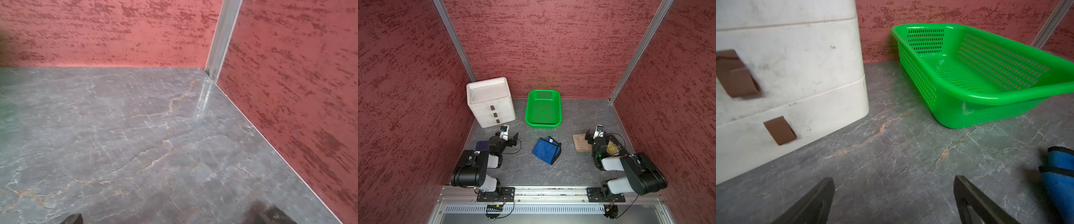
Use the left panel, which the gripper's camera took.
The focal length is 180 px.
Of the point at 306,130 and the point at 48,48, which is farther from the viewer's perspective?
the point at 48,48

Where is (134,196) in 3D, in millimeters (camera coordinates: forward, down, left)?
(206, 93, 52)

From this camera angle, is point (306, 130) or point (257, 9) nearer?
point (306, 130)

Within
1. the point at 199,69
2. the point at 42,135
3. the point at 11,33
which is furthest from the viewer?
the point at 199,69

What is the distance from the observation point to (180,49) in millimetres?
514

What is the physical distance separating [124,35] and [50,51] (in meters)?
0.170

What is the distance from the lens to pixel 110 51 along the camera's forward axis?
44.8 cm

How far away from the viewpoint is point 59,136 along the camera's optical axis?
0.845 feet

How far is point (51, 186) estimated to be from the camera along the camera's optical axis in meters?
0.197

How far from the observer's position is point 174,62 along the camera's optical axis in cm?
53.0

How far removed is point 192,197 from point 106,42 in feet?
1.253

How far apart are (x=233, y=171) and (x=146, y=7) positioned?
0.380 meters

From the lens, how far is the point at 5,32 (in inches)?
13.87

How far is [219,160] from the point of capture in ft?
0.901

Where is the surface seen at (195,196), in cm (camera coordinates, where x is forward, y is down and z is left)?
(22.2, 9.7, -2.1)

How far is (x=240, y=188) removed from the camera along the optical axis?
0.242 m

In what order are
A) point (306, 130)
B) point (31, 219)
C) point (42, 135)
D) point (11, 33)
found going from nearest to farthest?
point (31, 219)
point (42, 135)
point (306, 130)
point (11, 33)

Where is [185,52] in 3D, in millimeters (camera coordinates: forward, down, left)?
(527, -154, -18)

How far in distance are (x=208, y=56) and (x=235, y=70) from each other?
11.3cm

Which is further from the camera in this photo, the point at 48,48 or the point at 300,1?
the point at 48,48

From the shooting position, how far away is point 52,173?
0.210m

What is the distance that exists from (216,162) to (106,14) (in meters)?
0.373

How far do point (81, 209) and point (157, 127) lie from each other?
16.3 centimetres
